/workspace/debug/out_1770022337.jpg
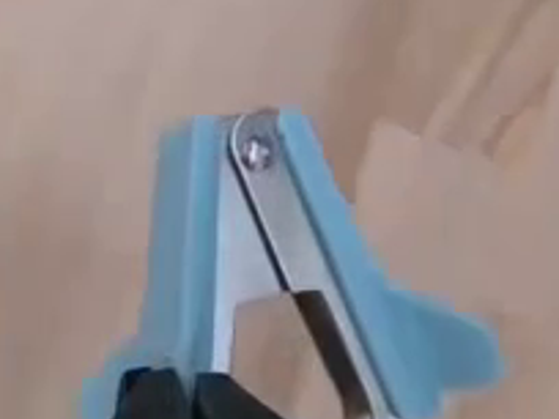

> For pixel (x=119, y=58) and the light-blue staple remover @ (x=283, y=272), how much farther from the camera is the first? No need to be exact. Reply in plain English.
Approximately 6 cm.
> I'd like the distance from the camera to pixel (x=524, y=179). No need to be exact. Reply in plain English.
Somewhere near 24 cm.
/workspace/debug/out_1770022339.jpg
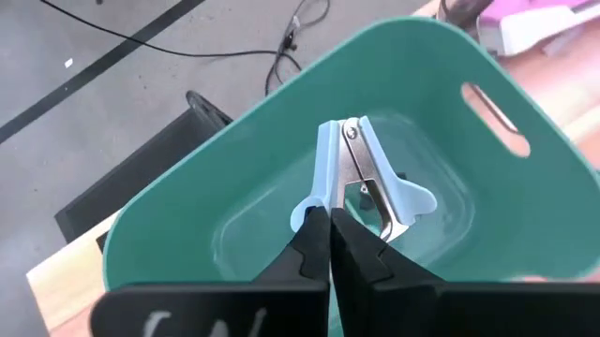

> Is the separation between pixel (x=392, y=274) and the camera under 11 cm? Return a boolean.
true
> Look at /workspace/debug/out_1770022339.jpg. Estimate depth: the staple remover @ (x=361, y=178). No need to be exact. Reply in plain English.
13 cm, roughly.
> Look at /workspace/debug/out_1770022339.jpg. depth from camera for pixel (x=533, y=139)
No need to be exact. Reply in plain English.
It's 18 cm away.
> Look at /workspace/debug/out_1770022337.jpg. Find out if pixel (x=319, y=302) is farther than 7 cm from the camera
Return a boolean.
true
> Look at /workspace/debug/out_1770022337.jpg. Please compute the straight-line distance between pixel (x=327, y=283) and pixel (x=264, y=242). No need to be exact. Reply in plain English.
It's about 1 cm.
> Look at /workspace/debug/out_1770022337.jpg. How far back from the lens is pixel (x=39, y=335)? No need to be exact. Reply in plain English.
Maybe 18 cm.
